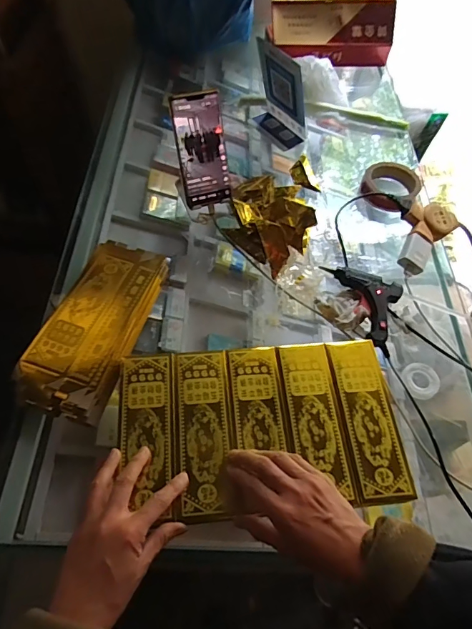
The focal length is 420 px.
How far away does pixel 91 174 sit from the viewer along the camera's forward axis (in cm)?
76.2

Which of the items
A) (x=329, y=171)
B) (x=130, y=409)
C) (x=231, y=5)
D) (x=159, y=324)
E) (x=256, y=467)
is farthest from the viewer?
(x=329, y=171)

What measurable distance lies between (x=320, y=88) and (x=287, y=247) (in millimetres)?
409

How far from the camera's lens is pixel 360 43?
0.946 meters

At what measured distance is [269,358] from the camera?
1.763 ft

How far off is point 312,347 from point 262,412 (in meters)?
0.111

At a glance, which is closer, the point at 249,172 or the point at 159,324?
the point at 159,324

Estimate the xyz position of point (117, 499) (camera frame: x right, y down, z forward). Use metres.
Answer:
(-0.114, 0.178, 0.406)

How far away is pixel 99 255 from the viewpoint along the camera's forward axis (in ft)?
2.031

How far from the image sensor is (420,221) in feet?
2.205

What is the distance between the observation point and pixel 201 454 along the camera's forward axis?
471 mm

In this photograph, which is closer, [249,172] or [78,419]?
[78,419]

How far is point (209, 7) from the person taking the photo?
2.900 feet

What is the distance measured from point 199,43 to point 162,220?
0.471m

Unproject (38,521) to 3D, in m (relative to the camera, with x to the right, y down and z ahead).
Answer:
(-0.226, 0.237, 0.482)

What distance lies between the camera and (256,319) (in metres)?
0.711

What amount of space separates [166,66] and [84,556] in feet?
3.129

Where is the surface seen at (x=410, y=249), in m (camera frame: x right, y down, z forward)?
(0.265, -0.098, 0.641)

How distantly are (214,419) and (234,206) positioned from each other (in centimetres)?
35.3

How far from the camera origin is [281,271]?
0.648 meters

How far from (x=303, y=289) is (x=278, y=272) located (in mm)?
46

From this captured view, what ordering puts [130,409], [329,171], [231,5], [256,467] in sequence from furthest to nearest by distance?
[329,171], [231,5], [130,409], [256,467]

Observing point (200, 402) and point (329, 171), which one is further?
point (329, 171)
